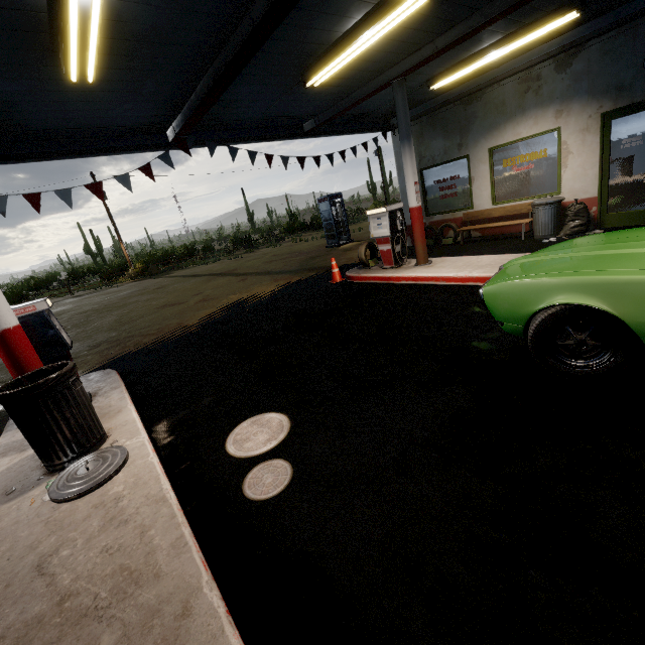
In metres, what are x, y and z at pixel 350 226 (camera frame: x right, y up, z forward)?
(2.82, 9.79, 32.81)

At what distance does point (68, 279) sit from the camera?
1511 inches

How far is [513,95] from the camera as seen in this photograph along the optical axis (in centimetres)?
826

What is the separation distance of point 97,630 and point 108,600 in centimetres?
15

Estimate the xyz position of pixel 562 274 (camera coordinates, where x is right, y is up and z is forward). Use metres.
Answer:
(2.09, 0.42, 2.81)

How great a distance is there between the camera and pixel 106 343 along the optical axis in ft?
28.3

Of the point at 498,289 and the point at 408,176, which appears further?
the point at 408,176

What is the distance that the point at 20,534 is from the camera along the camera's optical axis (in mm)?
2467

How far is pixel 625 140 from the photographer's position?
7121 mm

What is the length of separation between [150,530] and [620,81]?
10.9m

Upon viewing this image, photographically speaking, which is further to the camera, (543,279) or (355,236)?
(355,236)

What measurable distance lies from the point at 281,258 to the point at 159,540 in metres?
17.0

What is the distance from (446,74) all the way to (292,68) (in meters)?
4.12

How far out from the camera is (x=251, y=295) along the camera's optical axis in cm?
1043

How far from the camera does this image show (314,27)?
4.43m

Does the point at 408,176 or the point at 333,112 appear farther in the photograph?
the point at 333,112

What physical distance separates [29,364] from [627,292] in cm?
564

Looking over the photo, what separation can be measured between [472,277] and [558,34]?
5.88 meters

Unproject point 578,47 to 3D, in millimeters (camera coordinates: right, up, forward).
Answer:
(5623, 6021, 7070)

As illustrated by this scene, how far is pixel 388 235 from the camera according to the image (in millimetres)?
7809

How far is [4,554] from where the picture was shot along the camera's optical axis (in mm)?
2314

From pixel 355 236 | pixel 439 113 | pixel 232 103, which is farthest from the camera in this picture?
pixel 355 236

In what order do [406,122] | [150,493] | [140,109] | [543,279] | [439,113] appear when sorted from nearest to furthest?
[150,493], [543,279], [140,109], [406,122], [439,113]
